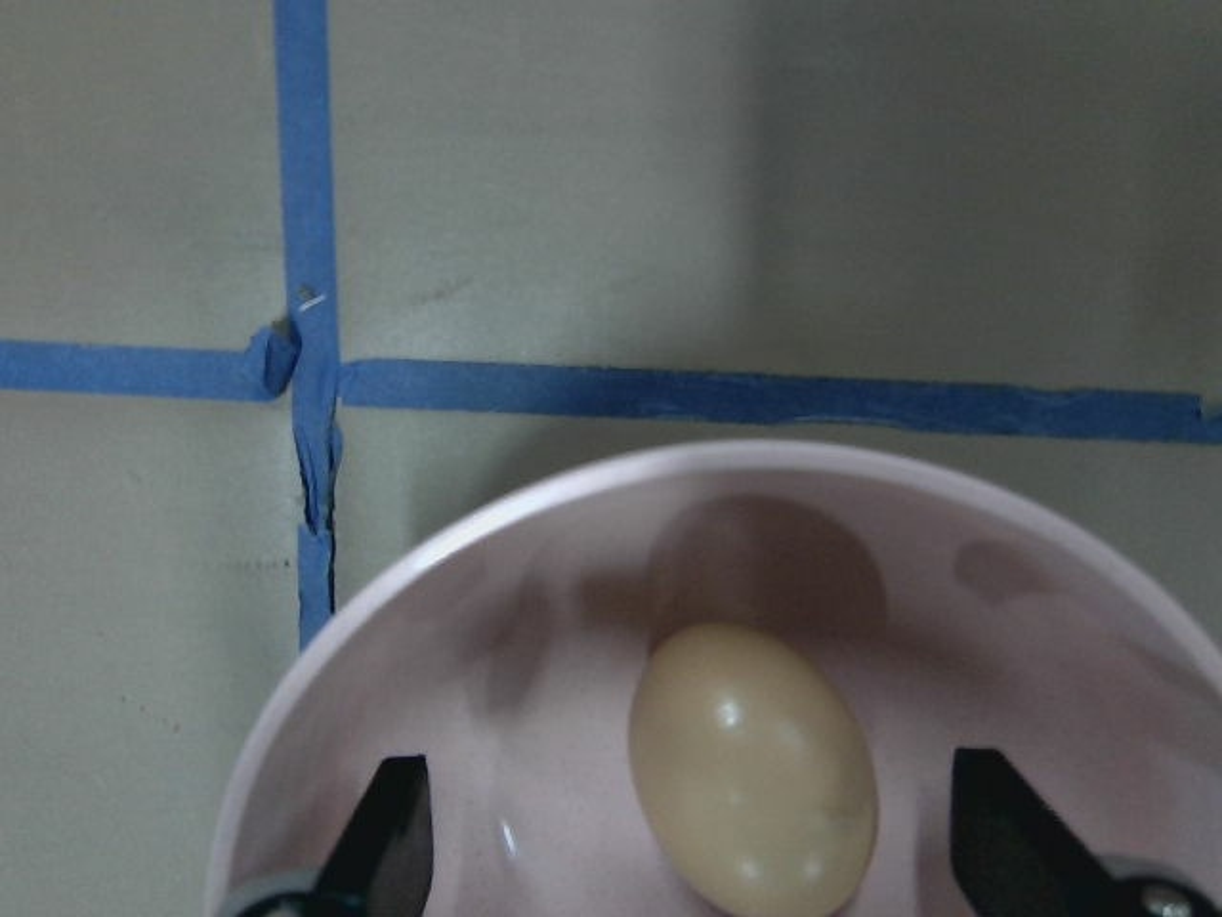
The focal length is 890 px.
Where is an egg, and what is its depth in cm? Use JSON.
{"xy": [749, 753], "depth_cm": 15.2}
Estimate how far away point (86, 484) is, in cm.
18.0
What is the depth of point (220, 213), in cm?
16.8
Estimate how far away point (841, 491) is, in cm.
15.9
